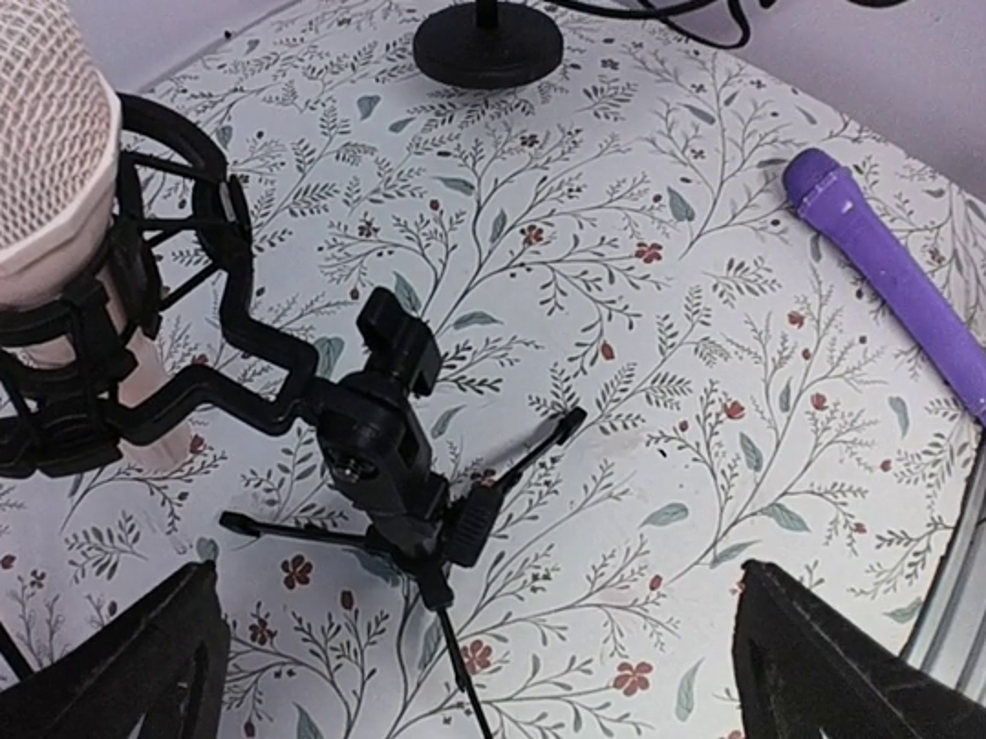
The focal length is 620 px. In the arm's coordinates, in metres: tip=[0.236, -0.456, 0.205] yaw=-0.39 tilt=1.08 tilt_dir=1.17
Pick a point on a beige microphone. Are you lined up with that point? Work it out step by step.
Beige microphone: at (10, 116)
Going straight down, the gripper lands at: (473, 658)
Error right in the image ≈ -0.065 m
Error up in the image ≈ 0.045 m
Image right, in the arm's axes = (cos(yaw), sin(yaw)) = (cos(-0.39), sin(-0.39)) = (0.925, -0.380)
Image up, in the arm's axes = (-sin(yaw), cos(yaw)) = (0.380, 0.925)
Move = error right × image right + error up × image up = -0.065 × (0.925, -0.380) + 0.045 × (0.380, 0.925) = (-0.043, 0.066) m
Target = tip + move = (0.236, -0.456) + (-0.043, 0.066) = (0.193, -0.390) m
Length of the move = √((-0.043)² + 0.066²) = 0.079 m
Lined up (within 0.02 m)? 0.079 ≥ 0.02, so no
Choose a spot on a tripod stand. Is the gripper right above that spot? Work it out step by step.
Tripod stand: at (375, 447)
Going straight down, the gripper lands at: (473, 658)
Error right in the image ≈ -0.019 m
Error up in the image ≈ 0.030 m
Image right, in the arm's axes = (cos(yaw), sin(yaw)) = (cos(-0.39), sin(-0.39)) = (0.925, -0.380)
Image up, in the arm's axes = (-sin(yaw), cos(yaw)) = (0.380, 0.925)
Move = error right × image right + error up × image up = -0.019 × (0.925, -0.380) + 0.030 × (0.380, 0.925) = (-0.006, 0.035) m
Target = tip + move = (0.236, -0.456) + (-0.006, 0.035) = (0.230, -0.421) m
Length of the move = √((-0.006)² + 0.035²) = 0.036 m
Lined up (within 0.02 m)? 0.036 ≥ 0.02, so no
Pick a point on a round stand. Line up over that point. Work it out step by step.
Round stand: at (522, 52)
Going straight down, the gripper lands at: (473, 658)
Error right in the image ≈ 0.032 m
Error up in the image ≈ 0.373 m
Image right, in the arm's axes = (cos(yaw), sin(yaw)) = (cos(-0.39), sin(-0.39)) = (0.925, -0.380)
Image up, in the arm's axes = (-sin(yaw), cos(yaw)) = (0.380, 0.925)
Move = error right × image right + error up × image up = 0.032 × (0.925, -0.380) + 0.373 × (0.380, 0.925) = (0.171, 0.333) m
Target = tip + move = (0.236, -0.456) + (0.171, 0.333) = (0.407, -0.123) m
Length of the move = √(0.171² + 0.333²) = 0.374 m
Lined up to begin with (within 0.02 m)? 0.374 ≥ 0.02, so no
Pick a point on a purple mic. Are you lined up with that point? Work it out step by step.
Purple mic: at (825, 198)
Going straight down, the gripper lands at: (473, 658)
Error right in the image ≈ 0.231 m
Error up in the image ≈ 0.253 m
Image right, in the arm's axes = (cos(yaw), sin(yaw)) = (cos(-0.39), sin(-0.39)) = (0.925, -0.380)
Image up, in the arm's axes = (-sin(yaw), cos(yaw)) = (0.380, 0.925)
Move = error right × image right + error up × image up = 0.231 × (0.925, -0.380) + 0.253 × (0.380, 0.925) = (0.310, 0.146) m
Target = tip + move = (0.236, -0.456) + (0.310, 0.146) = (0.546, -0.310) m
Length of the move = √(0.310² + 0.146²) = 0.343 m
Lined up (within 0.02 m)? 0.343 ≥ 0.02, so no
